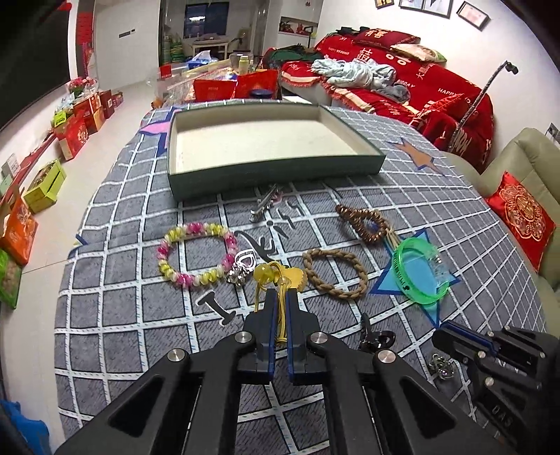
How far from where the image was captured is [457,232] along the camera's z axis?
10.08 inches

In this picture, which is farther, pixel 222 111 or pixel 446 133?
pixel 446 133

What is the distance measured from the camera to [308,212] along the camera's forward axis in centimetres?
22.6

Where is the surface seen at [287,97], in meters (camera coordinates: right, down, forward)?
(0.044, -1.271, 1.631)

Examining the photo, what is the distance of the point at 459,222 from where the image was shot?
10.78 inches

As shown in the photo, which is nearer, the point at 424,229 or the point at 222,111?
the point at 424,229

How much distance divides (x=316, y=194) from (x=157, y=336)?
21.7 centimetres

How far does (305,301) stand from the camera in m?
0.17

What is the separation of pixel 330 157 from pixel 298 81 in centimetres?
204.9

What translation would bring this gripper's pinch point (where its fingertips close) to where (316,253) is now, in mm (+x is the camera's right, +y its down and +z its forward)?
(30, -22, 60)

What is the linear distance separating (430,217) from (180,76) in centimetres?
101.5

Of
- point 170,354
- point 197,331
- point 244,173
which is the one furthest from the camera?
point 244,173

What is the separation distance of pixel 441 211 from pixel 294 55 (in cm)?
288.7

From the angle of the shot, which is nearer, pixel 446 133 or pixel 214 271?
pixel 214 271

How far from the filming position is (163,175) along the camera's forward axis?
9.38 inches

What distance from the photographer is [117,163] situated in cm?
24.7

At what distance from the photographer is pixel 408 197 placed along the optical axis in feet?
0.92

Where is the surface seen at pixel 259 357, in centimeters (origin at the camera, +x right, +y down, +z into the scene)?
(-0.9, 4.4, 7.2)

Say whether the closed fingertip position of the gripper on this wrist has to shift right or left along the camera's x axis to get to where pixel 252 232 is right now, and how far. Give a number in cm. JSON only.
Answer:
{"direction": "left", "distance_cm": 2.7}

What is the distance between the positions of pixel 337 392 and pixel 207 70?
1.22 meters

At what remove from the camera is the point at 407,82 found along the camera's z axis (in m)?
1.22

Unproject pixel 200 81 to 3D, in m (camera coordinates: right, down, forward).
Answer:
(-0.298, -0.576, 0.590)

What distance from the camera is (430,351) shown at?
5.70 inches

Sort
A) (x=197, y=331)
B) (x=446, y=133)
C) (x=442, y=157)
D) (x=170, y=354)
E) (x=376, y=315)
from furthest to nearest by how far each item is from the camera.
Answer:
(x=446, y=133)
(x=442, y=157)
(x=376, y=315)
(x=197, y=331)
(x=170, y=354)

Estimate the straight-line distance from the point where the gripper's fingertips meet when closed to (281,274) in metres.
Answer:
0.01

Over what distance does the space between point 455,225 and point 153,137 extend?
529mm

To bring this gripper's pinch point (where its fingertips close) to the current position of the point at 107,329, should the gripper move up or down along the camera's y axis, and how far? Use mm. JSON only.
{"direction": "down", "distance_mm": 38}
